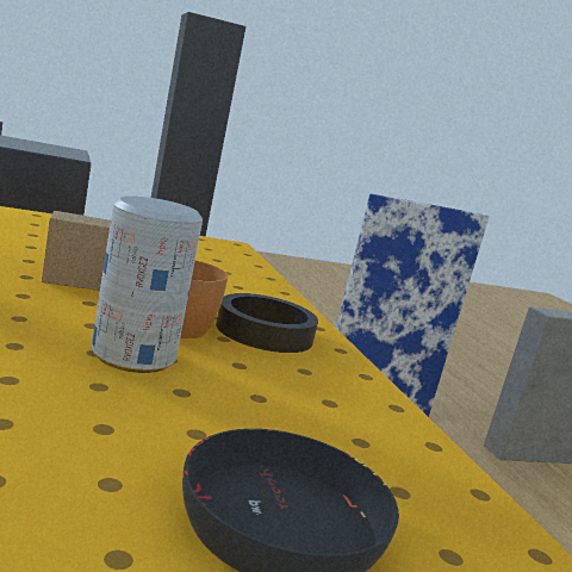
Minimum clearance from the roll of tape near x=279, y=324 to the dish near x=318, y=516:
0.199 m
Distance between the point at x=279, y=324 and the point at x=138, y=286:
0.168 m
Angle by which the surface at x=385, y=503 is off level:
82°
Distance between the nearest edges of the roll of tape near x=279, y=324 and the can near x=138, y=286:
0.081 m
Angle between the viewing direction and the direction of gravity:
76°
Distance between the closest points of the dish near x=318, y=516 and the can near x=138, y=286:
0.124 m
